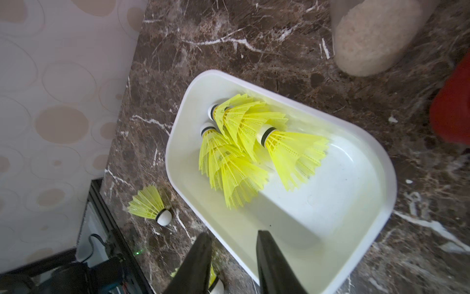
(1) Is the shuttlecock at (146, 206) at a distance of less than 22 centimeters from the tips of the gripper fingers?
Solution: no
